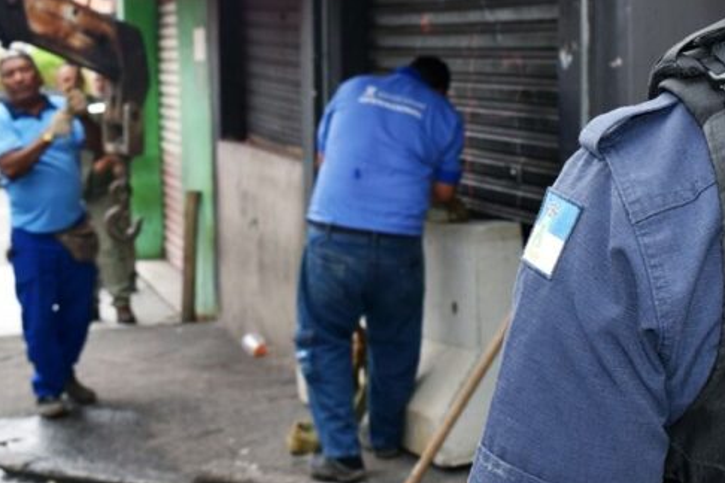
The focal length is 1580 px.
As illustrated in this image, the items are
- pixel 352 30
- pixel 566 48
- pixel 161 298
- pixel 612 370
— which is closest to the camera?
pixel 612 370

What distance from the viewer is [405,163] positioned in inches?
271

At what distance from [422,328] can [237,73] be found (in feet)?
16.8

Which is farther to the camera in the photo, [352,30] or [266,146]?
[266,146]

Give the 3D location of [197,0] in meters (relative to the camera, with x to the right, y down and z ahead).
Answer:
(-1.35, -1.98, 13.12)

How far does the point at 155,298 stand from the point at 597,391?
1212 cm

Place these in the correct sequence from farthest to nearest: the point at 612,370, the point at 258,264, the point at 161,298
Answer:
1. the point at 161,298
2. the point at 258,264
3. the point at 612,370

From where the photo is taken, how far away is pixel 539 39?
698 centimetres

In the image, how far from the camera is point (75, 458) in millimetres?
7770

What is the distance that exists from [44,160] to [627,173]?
7.43 m

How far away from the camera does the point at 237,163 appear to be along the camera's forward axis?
1152cm

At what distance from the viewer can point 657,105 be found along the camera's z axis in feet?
4.96

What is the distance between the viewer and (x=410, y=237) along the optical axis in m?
6.94

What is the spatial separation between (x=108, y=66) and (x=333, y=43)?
1.30m

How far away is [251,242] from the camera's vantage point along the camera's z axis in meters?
11.1

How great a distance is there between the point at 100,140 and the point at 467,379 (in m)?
4.40

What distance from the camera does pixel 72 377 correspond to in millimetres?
8886

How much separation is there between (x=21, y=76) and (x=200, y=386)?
2051mm

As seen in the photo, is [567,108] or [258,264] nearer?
[567,108]

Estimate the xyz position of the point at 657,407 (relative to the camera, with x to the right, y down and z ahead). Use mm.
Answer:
(277, 157, 1474)

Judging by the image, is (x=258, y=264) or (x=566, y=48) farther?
(x=258, y=264)

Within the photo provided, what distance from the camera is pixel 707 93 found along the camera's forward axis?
149 centimetres

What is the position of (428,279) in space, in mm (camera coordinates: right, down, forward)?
(317, 181, 7537)
